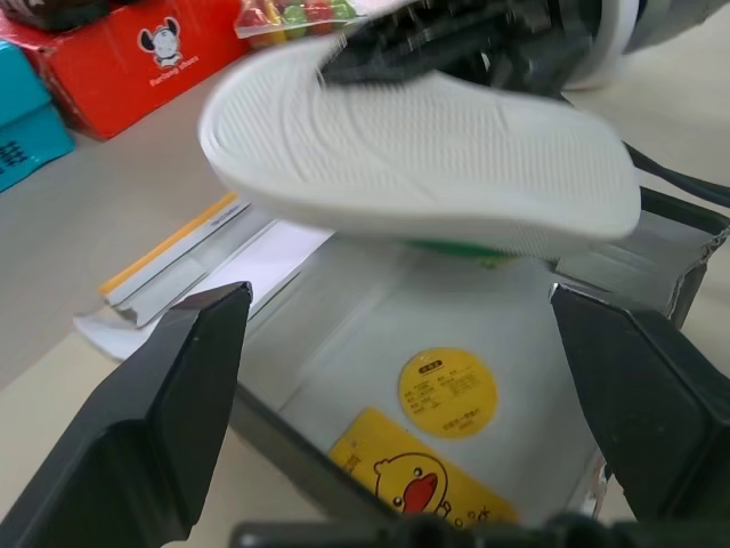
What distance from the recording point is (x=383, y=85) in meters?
0.156

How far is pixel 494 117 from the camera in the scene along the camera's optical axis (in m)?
0.157

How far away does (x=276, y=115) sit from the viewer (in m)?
0.155

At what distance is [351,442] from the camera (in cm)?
21.7

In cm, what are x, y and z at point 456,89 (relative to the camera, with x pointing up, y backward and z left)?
(6.6, -15.8, -3.3)

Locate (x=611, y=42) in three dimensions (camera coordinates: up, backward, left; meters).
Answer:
(0.085, -0.162, -0.091)

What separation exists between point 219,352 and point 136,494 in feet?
0.087

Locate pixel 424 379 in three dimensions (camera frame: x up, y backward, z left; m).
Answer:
(-0.054, -0.233, -0.031)

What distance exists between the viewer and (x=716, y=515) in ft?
0.197

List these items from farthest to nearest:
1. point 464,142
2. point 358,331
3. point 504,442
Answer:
point 358,331
point 504,442
point 464,142

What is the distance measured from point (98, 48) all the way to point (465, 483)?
16.20 inches

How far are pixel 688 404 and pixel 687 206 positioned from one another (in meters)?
0.175

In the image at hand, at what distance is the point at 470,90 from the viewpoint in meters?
0.159

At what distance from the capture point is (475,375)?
23.2cm

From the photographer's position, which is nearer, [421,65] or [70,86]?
[421,65]

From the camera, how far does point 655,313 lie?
0.255 feet

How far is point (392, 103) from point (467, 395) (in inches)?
5.73

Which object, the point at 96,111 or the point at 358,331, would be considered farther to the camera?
the point at 96,111

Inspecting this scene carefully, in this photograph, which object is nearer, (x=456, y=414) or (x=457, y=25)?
(x=457, y=25)

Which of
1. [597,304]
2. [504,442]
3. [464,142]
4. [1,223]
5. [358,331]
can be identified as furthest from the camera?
[1,223]

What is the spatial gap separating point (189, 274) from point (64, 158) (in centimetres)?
20.9

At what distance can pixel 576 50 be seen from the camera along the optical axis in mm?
154

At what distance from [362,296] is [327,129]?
0.426 feet
